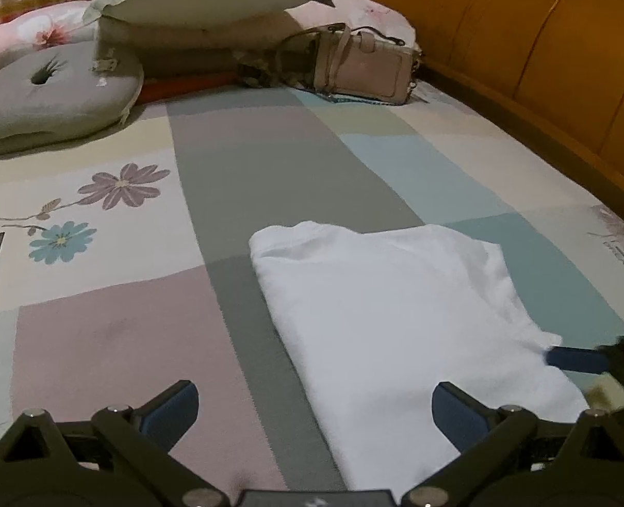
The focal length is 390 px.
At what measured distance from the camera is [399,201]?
44.1 cm

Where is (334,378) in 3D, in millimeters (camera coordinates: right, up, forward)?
(14, -77, 231)

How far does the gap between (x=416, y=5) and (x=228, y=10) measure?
0.722 m

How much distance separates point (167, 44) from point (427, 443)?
2.564 ft

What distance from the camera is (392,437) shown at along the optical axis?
0.687ft

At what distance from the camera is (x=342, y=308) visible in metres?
0.270

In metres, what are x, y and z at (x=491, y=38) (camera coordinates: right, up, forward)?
(0.450, 0.566, 0.799)

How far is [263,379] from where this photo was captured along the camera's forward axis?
24.2 centimetres

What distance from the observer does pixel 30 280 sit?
27.5cm

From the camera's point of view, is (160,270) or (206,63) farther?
(206,63)

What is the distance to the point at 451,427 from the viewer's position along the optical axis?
116mm

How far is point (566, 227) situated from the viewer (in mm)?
475

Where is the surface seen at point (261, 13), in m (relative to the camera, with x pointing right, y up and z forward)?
(-0.099, 0.477, 0.650)

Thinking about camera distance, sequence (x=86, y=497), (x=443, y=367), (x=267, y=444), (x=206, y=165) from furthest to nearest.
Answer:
(x=206, y=165), (x=443, y=367), (x=267, y=444), (x=86, y=497)

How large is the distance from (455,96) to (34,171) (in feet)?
3.110

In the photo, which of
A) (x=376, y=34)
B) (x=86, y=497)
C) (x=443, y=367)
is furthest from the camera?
(x=376, y=34)

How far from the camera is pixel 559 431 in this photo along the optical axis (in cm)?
7.7

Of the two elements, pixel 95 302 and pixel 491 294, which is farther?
pixel 491 294

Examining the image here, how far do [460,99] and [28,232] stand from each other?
0.969m

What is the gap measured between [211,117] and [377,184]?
0.284 m

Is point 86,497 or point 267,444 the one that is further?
point 267,444

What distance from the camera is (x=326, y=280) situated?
11.26 inches

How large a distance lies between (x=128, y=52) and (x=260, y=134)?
1.100 ft
